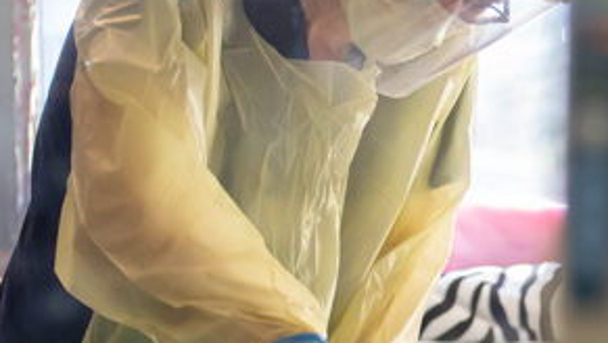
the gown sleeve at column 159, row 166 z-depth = 1.66 metres
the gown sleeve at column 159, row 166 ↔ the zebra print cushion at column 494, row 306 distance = 0.39 metres
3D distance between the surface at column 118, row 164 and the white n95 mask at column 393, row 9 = 0.31 metres
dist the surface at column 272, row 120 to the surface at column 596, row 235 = 1.02 metres
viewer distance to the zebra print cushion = 1.83 metres
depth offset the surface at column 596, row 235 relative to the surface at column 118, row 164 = -0.86 metres
